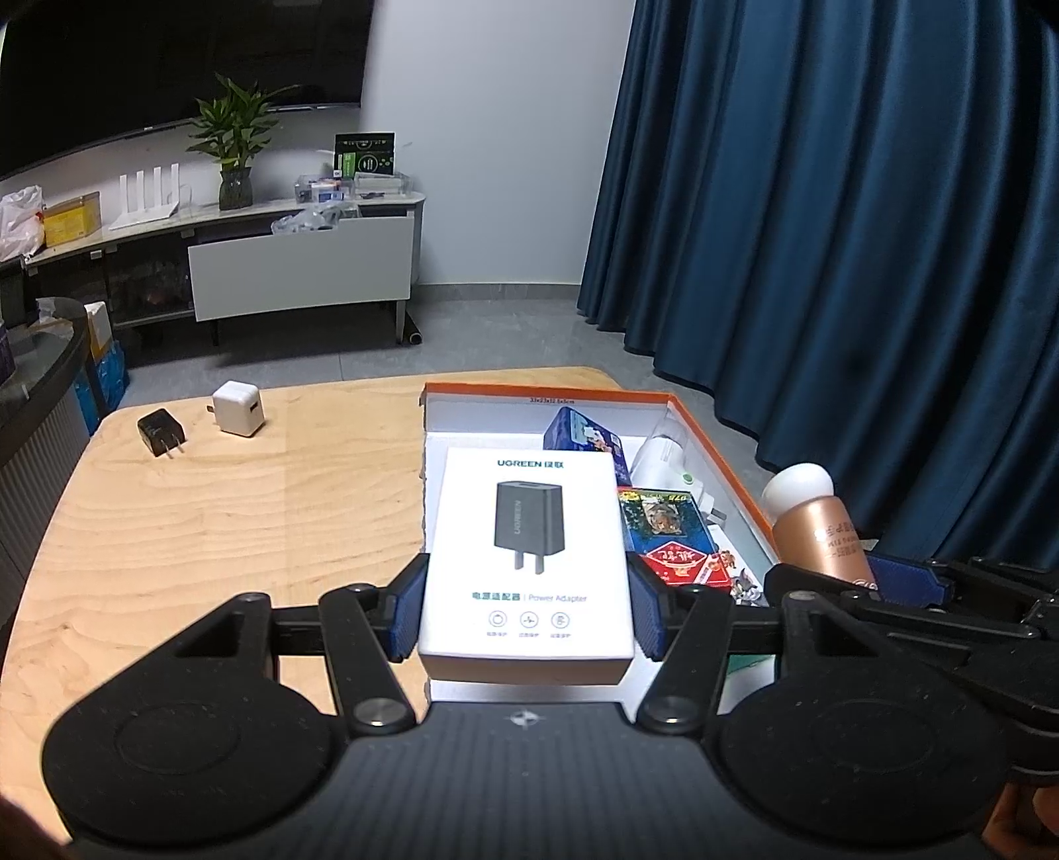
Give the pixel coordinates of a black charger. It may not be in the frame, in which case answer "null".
(158, 434)
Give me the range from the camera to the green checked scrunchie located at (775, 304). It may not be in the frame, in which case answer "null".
null
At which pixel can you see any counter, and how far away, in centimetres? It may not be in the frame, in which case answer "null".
(198, 529), 30.4 cm
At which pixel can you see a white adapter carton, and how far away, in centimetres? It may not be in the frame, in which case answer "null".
(529, 549), 14.1 cm
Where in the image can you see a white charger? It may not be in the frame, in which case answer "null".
(239, 411)
